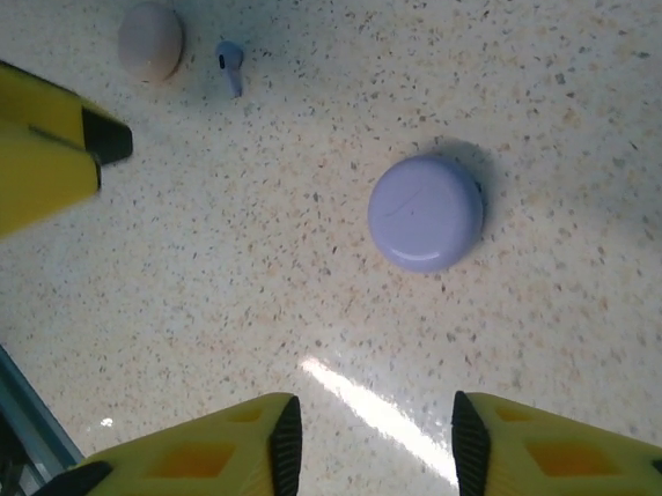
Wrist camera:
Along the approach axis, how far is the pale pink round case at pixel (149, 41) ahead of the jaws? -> 237 millimeters
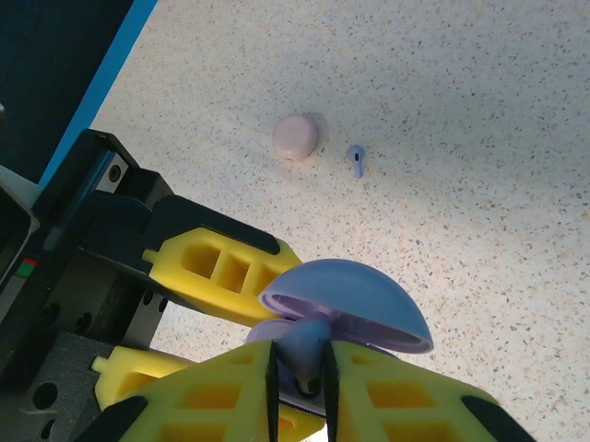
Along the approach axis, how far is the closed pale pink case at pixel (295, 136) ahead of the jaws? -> 307 millimeters
